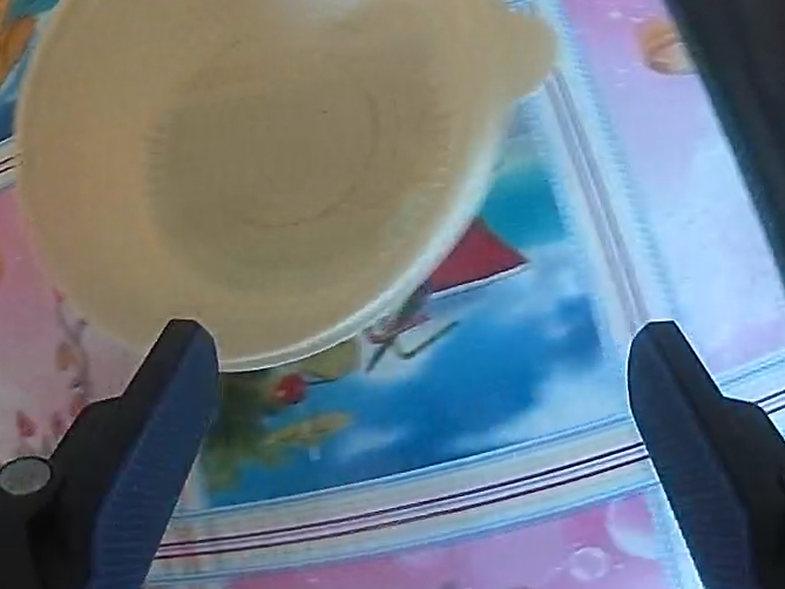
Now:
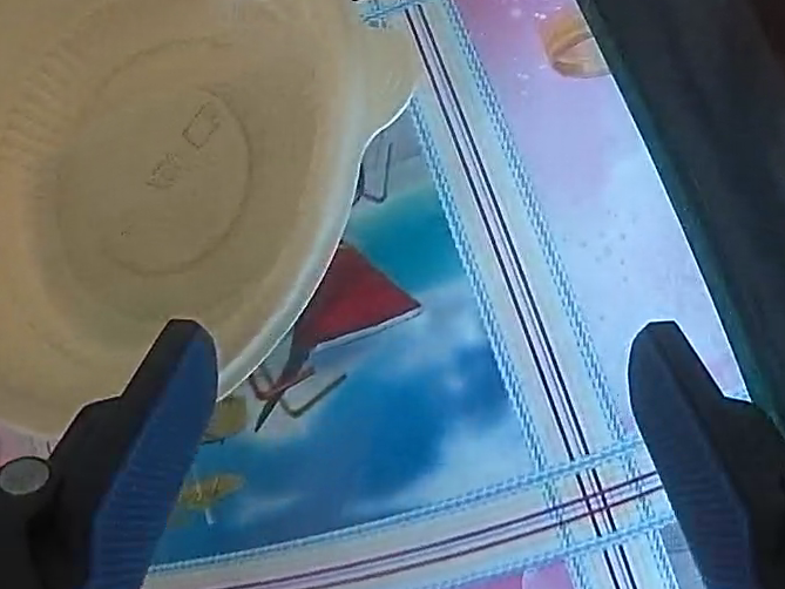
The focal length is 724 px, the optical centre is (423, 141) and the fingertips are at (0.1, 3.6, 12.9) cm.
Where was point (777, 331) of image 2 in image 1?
out of view
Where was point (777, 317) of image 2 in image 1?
out of view
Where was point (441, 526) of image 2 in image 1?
[535, 460]
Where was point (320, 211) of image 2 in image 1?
[455, 178]
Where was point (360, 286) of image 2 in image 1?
[472, 244]
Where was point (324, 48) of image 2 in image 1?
[463, 35]
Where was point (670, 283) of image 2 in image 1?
[744, 253]
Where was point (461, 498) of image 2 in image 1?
[554, 435]
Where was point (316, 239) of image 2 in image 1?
[449, 203]
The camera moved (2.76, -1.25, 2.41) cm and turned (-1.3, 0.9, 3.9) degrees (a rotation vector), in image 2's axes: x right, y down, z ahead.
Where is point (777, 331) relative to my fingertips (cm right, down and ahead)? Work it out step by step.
Match in image 1: out of view, so can't triangulate
Depth by eye ~ 14.6 cm
Right of the camera ~ 8.0 cm
Down from the camera ~ 4.3 cm
Offset = (right, down, depth) - fingertips = (8.0, 4.3, 14.6) - (0.1, 3.6, 12.9) = (7.9, 0.7, 1.7) cm
Between the fingers? no
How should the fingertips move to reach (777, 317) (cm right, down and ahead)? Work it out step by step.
Match in image 1: out of view, so can't triangulate
Depth by eye ~ 14.7 cm
Right of the camera ~ 8.0 cm
Down from the camera ~ 4.0 cm
Offset = (right, down, depth) - fingertips = (8.0, 4.0, 14.7) - (0.1, 3.6, 12.9) = (7.9, 0.4, 1.8) cm
Between the fingers? no
